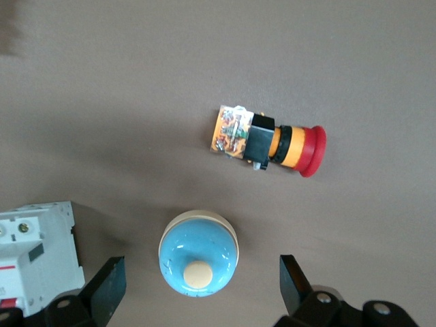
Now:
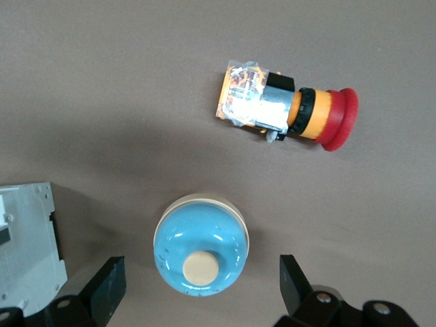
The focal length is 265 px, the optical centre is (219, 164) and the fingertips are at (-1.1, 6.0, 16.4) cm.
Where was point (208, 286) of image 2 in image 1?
[204, 288]
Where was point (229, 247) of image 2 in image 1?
[222, 256]
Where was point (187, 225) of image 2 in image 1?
[186, 239]
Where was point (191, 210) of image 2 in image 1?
[189, 226]
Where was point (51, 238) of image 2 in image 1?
[72, 249]
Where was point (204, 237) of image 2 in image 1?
[201, 248]
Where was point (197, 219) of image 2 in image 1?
[195, 233]
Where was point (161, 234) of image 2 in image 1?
[165, 246]
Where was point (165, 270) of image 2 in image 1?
[168, 276]
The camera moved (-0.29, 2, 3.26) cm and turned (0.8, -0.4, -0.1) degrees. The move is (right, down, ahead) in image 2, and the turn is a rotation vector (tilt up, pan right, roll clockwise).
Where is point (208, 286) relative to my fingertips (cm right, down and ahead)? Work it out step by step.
Match in image 1: (204, 288)
Lens distortion: small
Without the rotation = (204, 288) rotated by (-0.8, 0.4, 0.1) degrees = (206, 292)
Parallax in y = 292 − 286 = 6 px, too small to triangulate
Depth by eye ≈ 15.3 cm
Right of the camera = (x − centre x) × depth ÷ focal length = (208 − 219) × 15.3 ÷ 265 = -0.6 cm
Down from the camera = (y − centre y) × depth ÷ focal length = (286 − 164) × 15.3 ÷ 265 = 7.0 cm
Offset = (right, down, depth) − fingertips = (-0.6, 7.0, 15.3) − (-1.1, 6.0, 16.4) = (0.5, 1.0, -1.1) cm
Between the fingers? maybe
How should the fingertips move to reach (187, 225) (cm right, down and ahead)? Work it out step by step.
Match in image 1: (186, 239)
Lens distortion: small
Without the rotation = (186, 239) rotated by (-0.8, 0.4, 0.1) degrees = (188, 243)
Parallax in y = 243 − 225 = 18 px
Pixels from centre = 243 − 164 = 79 px
Depth = (focal length × move down − pixels from centre × move ahead) ÷ parallax = (265 × 2 − 79 × 3.26) ÷ 18 = (530 − 257.54) ÷ 18 = 272.46 ÷ 18 = 15.1 cm
Right of the camera = (x − centre x) × depth ÷ focal length = (187 − 219) × 15.1 ÷ 265 = -1.8 cm
Down from the camera = (y − centre y) × depth ÷ focal length = (225 − 164) × 15.1 ÷ 265 = 3.5 cm
Offset = (right, down, depth) − fingertips = (-1.8, 3.5, 15.1) − (-1.1, 6.0, 16.4) = (-0.7, -2.5, -1.3) cm
Between the fingers? no
